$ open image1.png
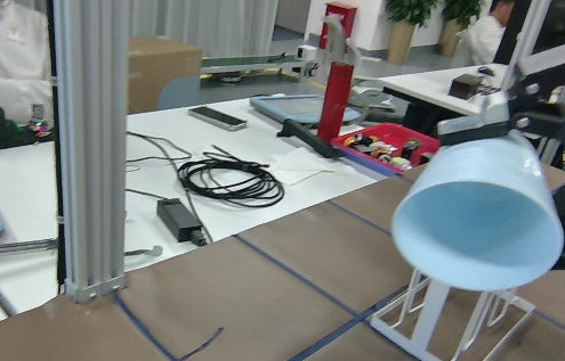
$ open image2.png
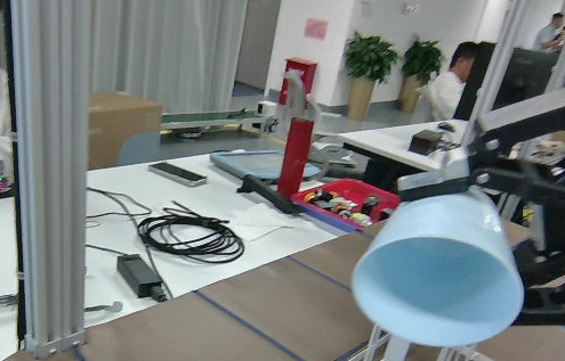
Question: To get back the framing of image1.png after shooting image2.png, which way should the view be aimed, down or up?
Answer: down

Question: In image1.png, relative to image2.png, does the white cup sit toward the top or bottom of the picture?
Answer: top

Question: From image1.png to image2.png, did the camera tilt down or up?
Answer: up

